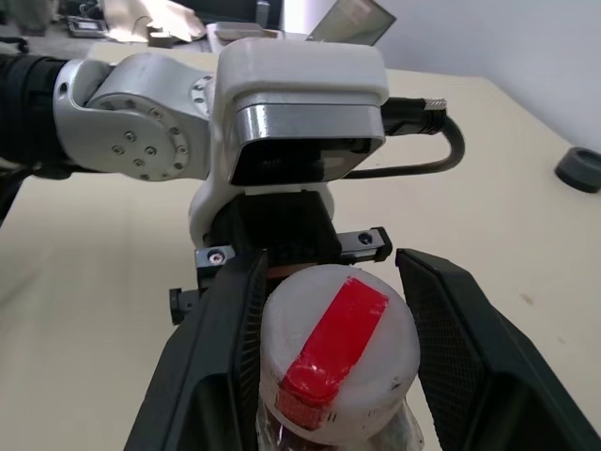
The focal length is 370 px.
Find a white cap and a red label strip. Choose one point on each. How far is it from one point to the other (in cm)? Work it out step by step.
White cap: at (307, 342), depth ≈ 7.7 cm
Red label strip: at (334, 347), depth ≈ 7.6 cm
Difference across the image ≈ 0.6 cm
Depth difference = 7.7 − 7.6 = 0.1 cm
Straight-line distance = √(difference across the image² + depth difference²) = √(0.6² + 0.1²) = 0.6 cm
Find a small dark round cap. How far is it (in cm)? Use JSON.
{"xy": [578, 168], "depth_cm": 50.2}
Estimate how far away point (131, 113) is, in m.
0.182
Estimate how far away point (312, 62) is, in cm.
9.3
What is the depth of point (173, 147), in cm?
19.7
